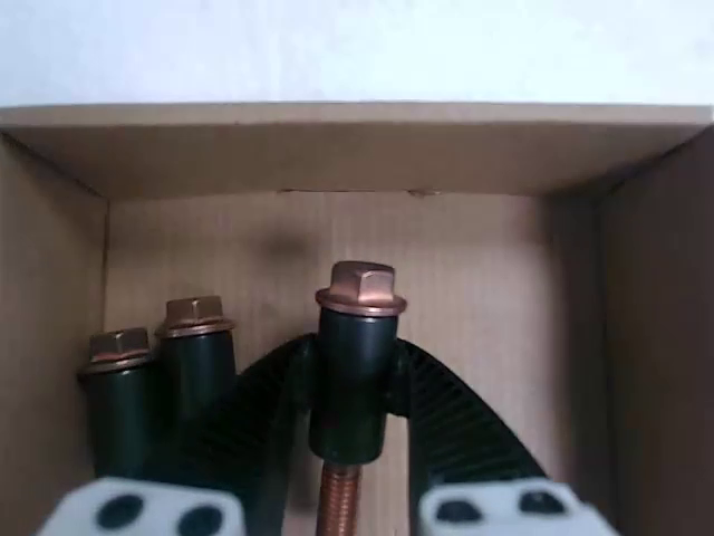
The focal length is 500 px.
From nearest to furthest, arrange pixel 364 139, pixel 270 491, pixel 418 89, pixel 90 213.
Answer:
pixel 270 491, pixel 364 139, pixel 90 213, pixel 418 89

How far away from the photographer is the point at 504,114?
0.346ft

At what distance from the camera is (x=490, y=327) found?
0.484ft

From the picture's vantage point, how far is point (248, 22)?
156mm

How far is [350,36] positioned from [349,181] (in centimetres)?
5.3

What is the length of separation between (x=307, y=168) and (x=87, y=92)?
0.077 m

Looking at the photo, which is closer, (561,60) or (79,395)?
(79,395)

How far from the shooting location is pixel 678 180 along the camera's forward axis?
117 mm

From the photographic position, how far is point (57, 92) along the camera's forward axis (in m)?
0.149

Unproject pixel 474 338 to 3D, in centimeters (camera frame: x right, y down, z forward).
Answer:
(3.1, 2.1, 14.7)

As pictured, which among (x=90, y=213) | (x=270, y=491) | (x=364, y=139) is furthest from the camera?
(x=90, y=213)

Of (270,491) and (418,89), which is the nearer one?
(270,491)

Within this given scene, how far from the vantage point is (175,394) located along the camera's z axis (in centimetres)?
12.7

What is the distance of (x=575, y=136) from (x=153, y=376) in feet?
0.383

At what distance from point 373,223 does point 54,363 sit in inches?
3.49

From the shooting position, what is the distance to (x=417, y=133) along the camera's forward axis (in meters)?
0.109

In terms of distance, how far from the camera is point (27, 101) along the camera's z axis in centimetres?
14.8

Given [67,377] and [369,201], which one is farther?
[369,201]

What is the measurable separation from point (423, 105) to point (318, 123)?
22 millimetres

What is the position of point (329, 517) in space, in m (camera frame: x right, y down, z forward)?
(-0.009, 0.061, 0.123)

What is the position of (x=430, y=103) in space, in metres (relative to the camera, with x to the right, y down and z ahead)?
(0.013, -0.035, 0.106)

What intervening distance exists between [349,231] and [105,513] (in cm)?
9.4

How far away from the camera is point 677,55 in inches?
6.55
